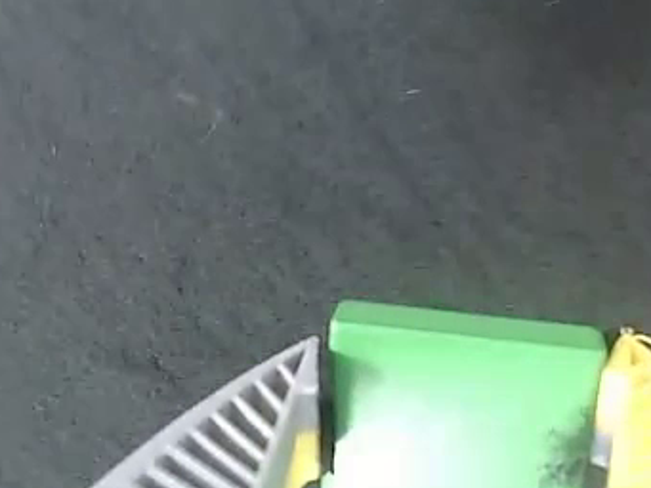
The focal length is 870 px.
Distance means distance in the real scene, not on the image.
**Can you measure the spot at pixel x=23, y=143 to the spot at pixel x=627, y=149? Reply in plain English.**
About 16.1cm apart.

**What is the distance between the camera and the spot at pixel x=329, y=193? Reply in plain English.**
22.6cm, roughly.

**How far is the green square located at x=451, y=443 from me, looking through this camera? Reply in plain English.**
Looks like 12.8cm.

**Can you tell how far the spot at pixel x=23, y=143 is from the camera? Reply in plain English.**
Somewhere near 24.6cm.

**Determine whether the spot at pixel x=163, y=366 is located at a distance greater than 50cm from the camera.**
no

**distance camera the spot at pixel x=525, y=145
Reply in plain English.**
Looks like 20.8cm.

